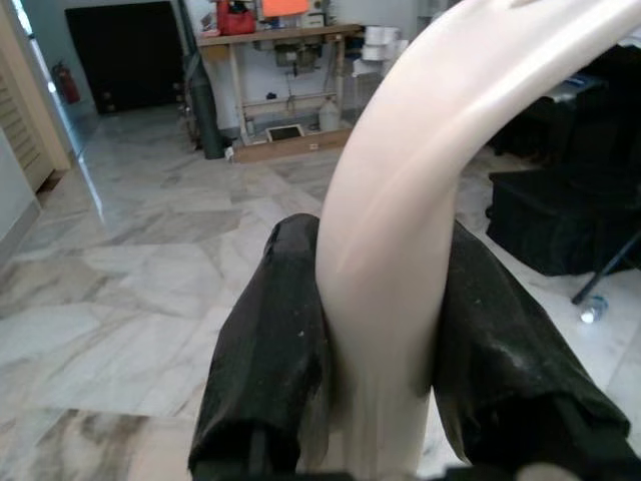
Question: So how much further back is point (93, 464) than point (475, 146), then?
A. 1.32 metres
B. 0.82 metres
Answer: B.

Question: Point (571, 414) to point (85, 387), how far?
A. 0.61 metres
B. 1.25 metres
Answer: B.

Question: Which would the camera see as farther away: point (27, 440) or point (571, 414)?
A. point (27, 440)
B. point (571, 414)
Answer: A.

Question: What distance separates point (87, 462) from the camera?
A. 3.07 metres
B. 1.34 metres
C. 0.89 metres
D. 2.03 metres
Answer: C.

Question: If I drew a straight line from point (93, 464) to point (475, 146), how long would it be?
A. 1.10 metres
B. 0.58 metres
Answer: A.

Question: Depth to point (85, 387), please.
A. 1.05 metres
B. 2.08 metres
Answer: A.

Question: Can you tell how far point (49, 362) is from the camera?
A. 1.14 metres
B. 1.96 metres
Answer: A.

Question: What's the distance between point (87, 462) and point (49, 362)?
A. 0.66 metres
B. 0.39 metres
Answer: B.

